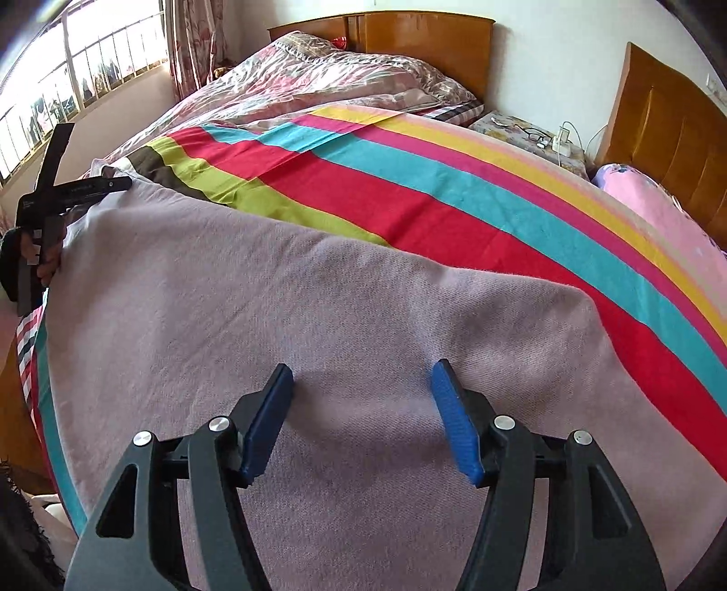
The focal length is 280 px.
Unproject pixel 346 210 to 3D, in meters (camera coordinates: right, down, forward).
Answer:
(-0.015, -0.069, 0.203)

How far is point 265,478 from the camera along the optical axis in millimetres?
94

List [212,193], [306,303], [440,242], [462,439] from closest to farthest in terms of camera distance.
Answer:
[462,439], [306,303], [440,242], [212,193]

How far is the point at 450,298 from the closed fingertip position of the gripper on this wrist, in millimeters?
55

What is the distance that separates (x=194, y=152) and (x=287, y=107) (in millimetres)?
582

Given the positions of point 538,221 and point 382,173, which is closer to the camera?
point 538,221

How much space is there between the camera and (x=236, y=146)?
0.990 feet

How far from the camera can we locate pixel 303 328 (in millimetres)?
131

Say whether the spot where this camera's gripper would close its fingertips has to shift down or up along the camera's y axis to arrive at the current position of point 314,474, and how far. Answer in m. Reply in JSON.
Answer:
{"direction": "down", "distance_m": 0.034}

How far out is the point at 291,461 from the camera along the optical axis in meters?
0.099

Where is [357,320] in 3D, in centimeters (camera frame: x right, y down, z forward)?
(-0.4, 0.9, 13.2)

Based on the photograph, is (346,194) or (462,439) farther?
(346,194)

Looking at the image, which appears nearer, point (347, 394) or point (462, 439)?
point (462, 439)

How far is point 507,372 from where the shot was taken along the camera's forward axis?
0.375 ft

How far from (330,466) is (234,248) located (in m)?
0.131

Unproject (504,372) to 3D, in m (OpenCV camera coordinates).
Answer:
(0.064, 0.033, 0.115)

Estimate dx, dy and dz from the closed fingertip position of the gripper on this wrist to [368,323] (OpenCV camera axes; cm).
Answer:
(0.0, -2.6, 0.2)

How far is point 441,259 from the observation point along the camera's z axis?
17.3 cm

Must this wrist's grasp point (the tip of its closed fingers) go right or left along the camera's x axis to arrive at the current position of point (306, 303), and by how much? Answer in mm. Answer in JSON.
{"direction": "left", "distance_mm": 31}

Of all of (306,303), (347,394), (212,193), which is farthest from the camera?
(212,193)

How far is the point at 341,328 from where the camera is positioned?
0.130m

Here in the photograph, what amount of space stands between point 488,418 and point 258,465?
0.072 metres

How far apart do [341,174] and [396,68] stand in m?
1.144

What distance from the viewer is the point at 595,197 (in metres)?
0.228

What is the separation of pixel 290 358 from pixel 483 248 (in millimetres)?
143

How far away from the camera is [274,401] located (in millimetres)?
92

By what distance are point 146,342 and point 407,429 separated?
0.487ft
